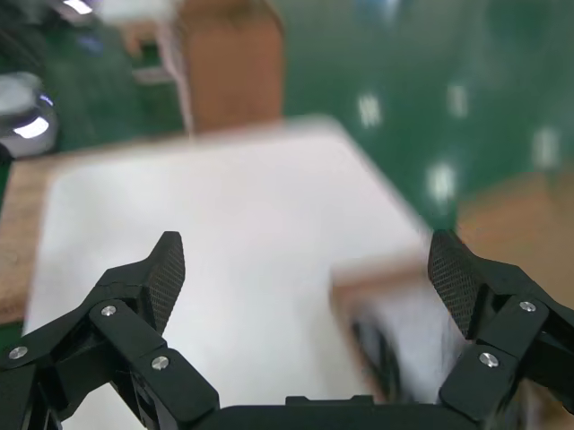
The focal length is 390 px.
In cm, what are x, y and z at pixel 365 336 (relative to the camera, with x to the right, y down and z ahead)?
(9.7, 15.0, 48.1)

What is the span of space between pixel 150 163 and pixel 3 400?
0.753 m

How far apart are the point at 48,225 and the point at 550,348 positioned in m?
0.727

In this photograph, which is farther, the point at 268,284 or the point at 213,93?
the point at 213,93

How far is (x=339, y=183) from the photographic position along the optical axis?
70.7 cm

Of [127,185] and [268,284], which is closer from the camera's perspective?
[268,284]

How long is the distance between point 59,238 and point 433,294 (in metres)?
0.580

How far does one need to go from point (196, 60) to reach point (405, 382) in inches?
39.12

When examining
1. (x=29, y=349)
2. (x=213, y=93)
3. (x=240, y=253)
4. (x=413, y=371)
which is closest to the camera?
(x=29, y=349)

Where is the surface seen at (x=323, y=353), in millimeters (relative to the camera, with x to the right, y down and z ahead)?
(44, 168, 471)

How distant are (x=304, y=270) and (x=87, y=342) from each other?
479mm

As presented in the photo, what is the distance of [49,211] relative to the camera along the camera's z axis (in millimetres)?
679

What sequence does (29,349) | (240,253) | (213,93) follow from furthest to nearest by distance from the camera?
(213,93) > (240,253) > (29,349)

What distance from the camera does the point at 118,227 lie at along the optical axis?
2.124 feet

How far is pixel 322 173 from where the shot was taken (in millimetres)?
730

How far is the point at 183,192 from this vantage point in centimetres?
71.0

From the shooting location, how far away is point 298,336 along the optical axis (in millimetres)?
489

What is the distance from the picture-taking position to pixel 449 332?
478mm

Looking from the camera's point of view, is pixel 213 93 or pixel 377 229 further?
pixel 213 93

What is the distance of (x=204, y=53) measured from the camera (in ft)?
3.591

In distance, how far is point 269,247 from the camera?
0.604 m

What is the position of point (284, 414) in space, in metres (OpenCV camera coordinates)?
(0.000, 0.034, 0.065)
